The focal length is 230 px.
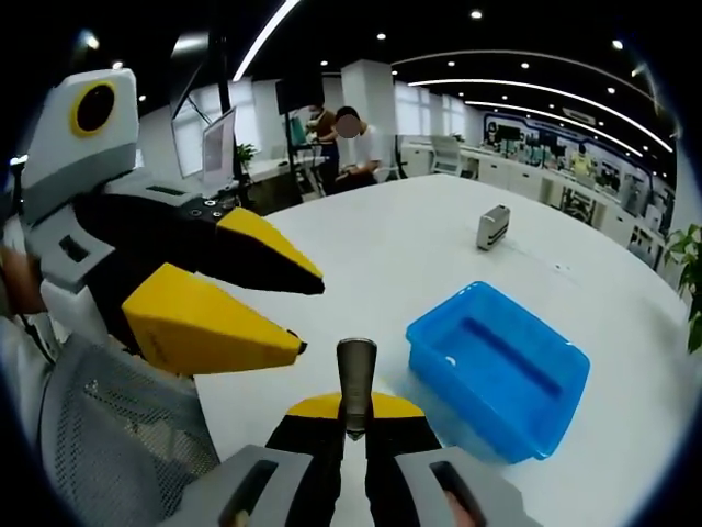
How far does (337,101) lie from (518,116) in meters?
4.706

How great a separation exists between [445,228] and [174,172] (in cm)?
427.6

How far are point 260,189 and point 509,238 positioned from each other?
2.395m

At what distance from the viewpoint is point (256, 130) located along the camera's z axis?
3.276 metres

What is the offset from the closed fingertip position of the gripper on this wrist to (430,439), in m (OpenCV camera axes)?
(0.022, -0.008, -0.064)

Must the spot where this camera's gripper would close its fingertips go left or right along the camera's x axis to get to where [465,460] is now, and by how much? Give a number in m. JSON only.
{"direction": "right", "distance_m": 0.028}

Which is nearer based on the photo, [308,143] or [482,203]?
[482,203]

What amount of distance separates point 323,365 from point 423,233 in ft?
1.142

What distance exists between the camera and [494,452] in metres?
0.130

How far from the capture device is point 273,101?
3121 mm

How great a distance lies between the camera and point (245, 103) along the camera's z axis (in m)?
2.893

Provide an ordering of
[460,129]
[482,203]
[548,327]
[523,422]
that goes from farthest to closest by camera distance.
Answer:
[460,129], [482,203], [548,327], [523,422]

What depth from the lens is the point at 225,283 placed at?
1.200 feet

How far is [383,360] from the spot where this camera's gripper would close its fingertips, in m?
0.109

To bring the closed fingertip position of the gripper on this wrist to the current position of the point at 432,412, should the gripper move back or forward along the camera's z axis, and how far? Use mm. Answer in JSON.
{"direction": "forward", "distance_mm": 51}

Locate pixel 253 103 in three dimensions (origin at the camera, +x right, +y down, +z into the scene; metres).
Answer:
(-1.789, -3.145, 2.973)

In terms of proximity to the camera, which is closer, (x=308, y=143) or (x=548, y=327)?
(x=548, y=327)

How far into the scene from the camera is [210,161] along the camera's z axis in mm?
632

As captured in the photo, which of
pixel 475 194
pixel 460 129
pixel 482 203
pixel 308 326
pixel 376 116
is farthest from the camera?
pixel 460 129

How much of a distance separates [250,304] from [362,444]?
245mm

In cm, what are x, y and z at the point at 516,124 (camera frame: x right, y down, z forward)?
(428.6, -410.0, 395.1)

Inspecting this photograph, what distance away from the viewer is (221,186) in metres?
0.584

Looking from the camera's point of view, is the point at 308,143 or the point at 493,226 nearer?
the point at 493,226

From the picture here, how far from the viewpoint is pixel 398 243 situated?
43.2 cm

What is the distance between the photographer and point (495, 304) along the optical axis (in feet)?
0.723

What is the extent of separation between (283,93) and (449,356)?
6.970 ft

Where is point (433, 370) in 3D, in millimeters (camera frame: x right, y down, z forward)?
(67, 76, 177)
